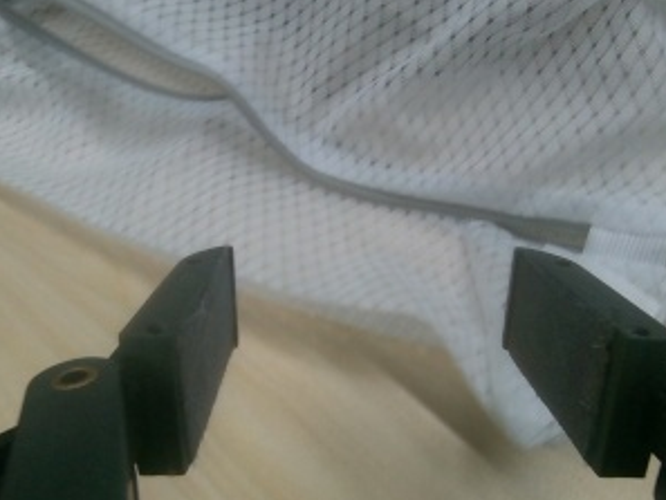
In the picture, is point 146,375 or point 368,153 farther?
point 368,153

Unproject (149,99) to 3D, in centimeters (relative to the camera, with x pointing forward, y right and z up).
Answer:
(22.4, -8.6, 7.0)

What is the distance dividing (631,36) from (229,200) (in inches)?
5.91

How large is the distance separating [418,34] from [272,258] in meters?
0.097

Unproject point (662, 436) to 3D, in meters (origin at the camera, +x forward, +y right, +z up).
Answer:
(0.068, 0.046, -0.026)

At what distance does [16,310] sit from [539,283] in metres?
0.181

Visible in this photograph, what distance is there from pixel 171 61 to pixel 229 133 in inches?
1.58

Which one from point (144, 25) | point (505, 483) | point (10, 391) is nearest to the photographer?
point (505, 483)

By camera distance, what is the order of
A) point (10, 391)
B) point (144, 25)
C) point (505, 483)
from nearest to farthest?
point (505, 483) < point (10, 391) < point (144, 25)

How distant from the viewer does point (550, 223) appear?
168 mm

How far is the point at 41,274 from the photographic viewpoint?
0.188 m

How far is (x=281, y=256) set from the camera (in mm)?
183

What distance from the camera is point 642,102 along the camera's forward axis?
6.04 inches

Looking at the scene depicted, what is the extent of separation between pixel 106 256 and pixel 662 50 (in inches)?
8.01

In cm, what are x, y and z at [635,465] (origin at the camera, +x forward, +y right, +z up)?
(7.1, 4.4, -3.1)

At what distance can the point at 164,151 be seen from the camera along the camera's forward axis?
8.43 inches

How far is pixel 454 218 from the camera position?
18.2 centimetres

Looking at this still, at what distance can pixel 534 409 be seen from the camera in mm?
137

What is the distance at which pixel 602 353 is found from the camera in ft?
0.236

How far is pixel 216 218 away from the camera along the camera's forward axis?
0.636ft

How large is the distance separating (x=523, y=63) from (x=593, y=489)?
136 mm

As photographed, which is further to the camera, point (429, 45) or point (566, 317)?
point (429, 45)

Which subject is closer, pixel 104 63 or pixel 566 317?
pixel 566 317
